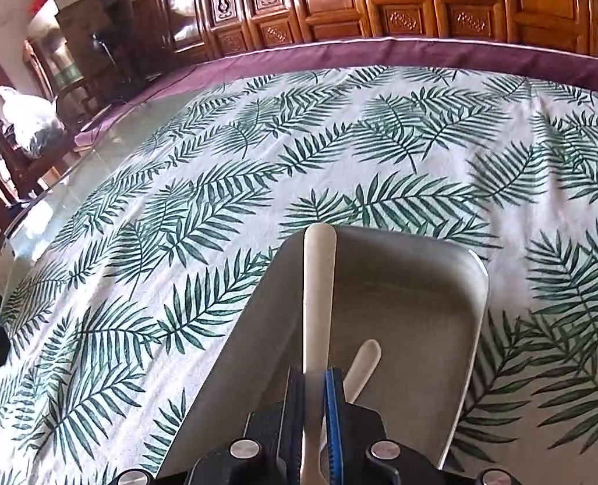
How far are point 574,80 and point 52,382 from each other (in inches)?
41.87

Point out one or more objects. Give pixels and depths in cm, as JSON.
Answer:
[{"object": "grey rectangular metal tray", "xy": [409, 295], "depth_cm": 21.5}, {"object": "white plastic fork", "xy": [316, 394], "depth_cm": 11.4}]

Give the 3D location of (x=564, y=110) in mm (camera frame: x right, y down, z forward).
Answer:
(321, -178, 333)

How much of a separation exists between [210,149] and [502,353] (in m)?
0.421

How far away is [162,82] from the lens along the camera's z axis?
4.540 feet

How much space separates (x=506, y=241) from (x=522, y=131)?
0.171m

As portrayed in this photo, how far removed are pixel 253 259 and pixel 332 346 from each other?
4.37 inches

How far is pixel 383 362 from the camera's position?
0.200 m

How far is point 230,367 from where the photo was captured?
0.597ft

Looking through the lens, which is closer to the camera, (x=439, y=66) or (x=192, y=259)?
(x=192, y=259)

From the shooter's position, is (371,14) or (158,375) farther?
(371,14)

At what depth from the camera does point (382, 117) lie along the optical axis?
398 millimetres

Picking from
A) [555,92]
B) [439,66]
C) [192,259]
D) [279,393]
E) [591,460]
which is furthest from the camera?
[439,66]

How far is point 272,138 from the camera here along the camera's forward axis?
0.435 meters

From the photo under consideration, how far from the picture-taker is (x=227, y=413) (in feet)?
0.593

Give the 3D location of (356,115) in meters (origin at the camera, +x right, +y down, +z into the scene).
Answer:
(0.069, -0.158, 0.419)

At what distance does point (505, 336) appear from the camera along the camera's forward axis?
7.40 inches

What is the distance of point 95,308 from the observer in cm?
31.5
